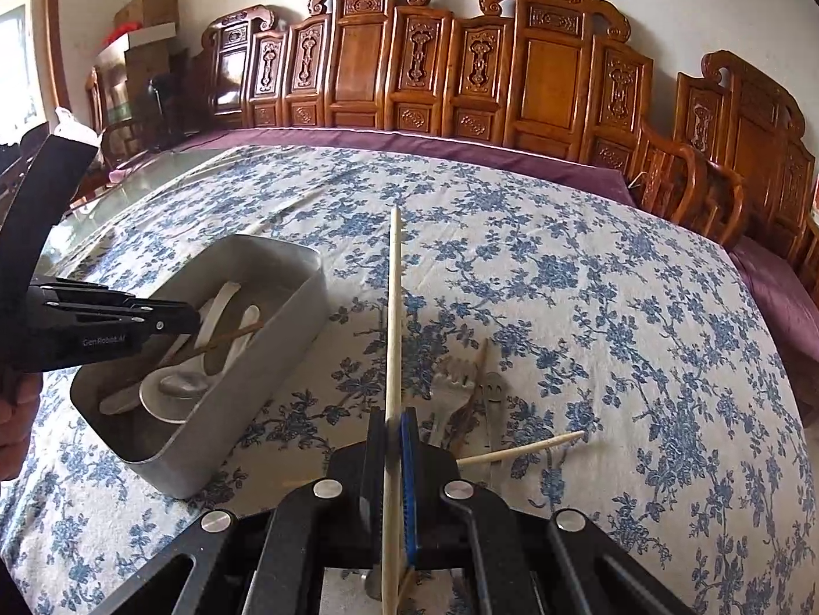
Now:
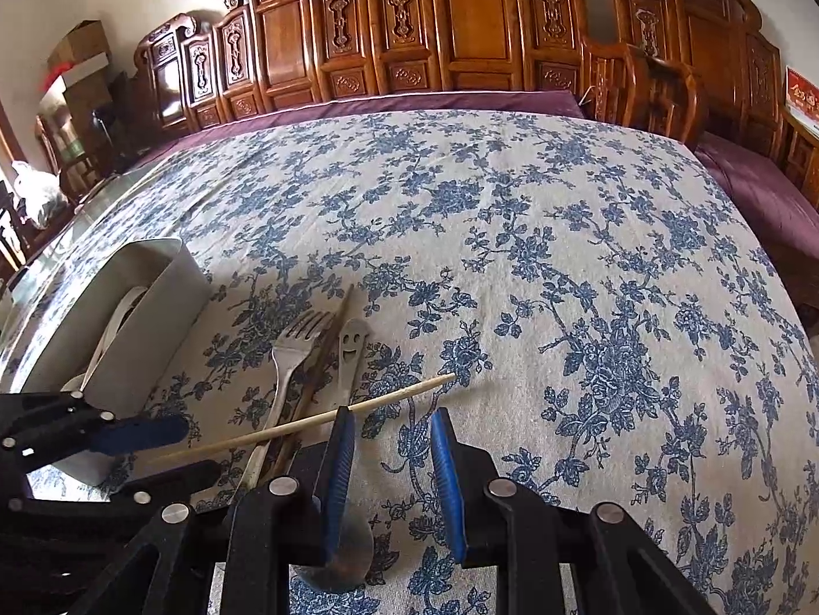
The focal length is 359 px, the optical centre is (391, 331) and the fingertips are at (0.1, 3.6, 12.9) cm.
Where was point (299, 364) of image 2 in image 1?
[460, 407]
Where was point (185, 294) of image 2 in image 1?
[314, 309]
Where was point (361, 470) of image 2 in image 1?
[510, 504]
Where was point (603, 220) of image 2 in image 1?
[669, 316]
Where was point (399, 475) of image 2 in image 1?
[542, 510]
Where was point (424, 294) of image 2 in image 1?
[548, 359]
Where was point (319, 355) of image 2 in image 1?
[469, 401]
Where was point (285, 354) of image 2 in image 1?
[445, 396]
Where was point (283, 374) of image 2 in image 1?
[442, 414]
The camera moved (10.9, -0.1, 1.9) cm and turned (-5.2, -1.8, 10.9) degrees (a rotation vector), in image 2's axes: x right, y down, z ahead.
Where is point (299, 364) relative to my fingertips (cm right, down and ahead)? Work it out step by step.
In image 1: (460, 407)
Lens distortion: small
Without the rotation = (460, 407) rotated by (5.2, 1.8, -10.9) degrees = (481, 359)
Shift in x = 481 - 299 = 182 px
Pixels from centre = 481 - 391 = 90 px
Depth = (focal length · move right - pixels from centre · move ahead) / shift = (359 · 10.9 - 90 · 1.9) / 182 = (3913.1 - 171) / 182 = 3742.1 / 182 = 20.6 cm
Right of the camera ≈ -5.4 cm
Down from the camera ≈ 2.0 cm
From the fingertips = (right, down, depth) - fingertips = (-5.4, 2.0, 20.6) - (0.1, 3.6, 12.9) = (-5.5, -1.6, 7.7) cm
Would closing now pinch that exact spot? no
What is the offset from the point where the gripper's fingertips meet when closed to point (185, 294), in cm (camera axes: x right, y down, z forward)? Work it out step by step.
In image 1: (314, 309)
Lens distortion: too large to triangulate
Estimated depth ≈ 24.8 cm
Right of the camera ≈ -16.3 cm
Down from the camera ≈ -2.9 cm
From the fingertips = (right, down, depth) - fingertips = (-16.3, -2.9, 24.8) - (0.1, 3.6, 12.9) = (-16.4, -6.5, 11.9) cm
Would closing now pinch that exact spot? no
